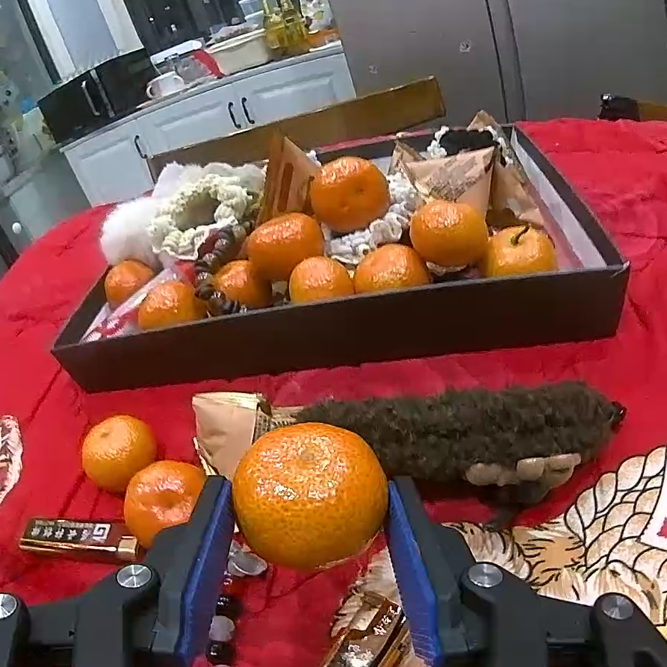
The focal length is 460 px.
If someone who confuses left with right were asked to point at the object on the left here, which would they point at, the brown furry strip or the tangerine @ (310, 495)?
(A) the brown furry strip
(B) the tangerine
(A) the brown furry strip
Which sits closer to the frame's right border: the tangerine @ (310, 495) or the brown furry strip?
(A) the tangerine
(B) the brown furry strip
(B) the brown furry strip
